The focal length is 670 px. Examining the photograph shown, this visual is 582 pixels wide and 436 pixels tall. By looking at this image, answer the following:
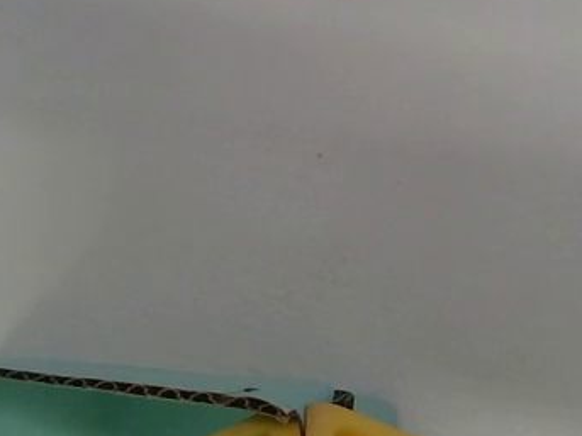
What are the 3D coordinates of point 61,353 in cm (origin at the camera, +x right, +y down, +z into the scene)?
(-8.3, 4.9, 24.1)

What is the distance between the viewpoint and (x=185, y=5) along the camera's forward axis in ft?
0.91

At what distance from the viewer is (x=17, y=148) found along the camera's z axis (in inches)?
10.77

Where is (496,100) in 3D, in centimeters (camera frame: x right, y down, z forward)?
(7.4, -4.2, 23.7)

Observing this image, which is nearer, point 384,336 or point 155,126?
point 384,336

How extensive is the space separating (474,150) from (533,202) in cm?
2.7

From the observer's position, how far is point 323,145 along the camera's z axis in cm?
24.5

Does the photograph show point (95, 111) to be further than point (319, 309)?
Yes

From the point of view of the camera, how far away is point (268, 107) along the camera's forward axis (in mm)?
255

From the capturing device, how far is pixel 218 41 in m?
0.27

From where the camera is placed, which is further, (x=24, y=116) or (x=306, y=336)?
(x=24, y=116)

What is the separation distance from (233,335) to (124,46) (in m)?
0.13

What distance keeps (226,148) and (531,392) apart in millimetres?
136

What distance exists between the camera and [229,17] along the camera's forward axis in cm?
27.2

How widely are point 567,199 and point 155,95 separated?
0.16m

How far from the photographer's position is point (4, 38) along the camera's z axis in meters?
0.29

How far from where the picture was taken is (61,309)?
247 mm

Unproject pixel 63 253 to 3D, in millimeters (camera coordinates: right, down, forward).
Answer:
(-87, 13, 254)

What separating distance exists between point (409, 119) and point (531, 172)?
0.153ft

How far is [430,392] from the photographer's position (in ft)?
0.69

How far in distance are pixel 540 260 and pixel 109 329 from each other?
151 mm
